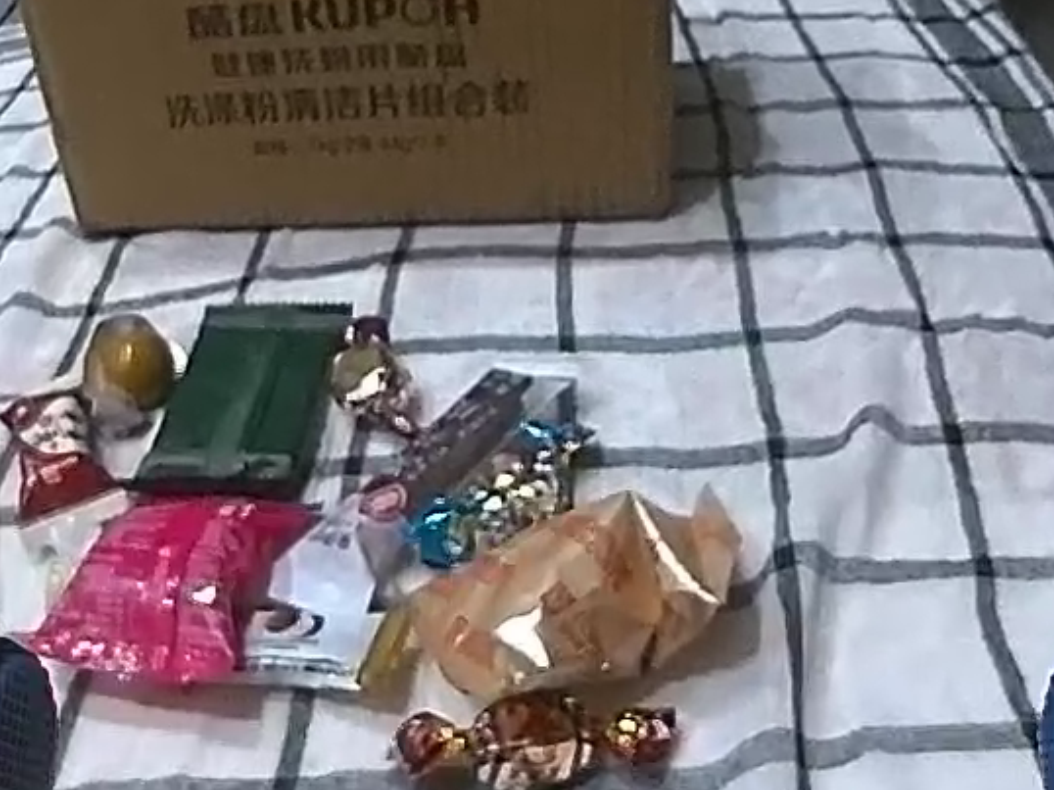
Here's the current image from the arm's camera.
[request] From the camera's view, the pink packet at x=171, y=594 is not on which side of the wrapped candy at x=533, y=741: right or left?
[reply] right
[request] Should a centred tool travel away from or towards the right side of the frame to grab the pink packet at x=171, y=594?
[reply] away from
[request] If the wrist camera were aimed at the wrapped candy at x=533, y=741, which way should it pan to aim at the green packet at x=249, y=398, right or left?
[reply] left
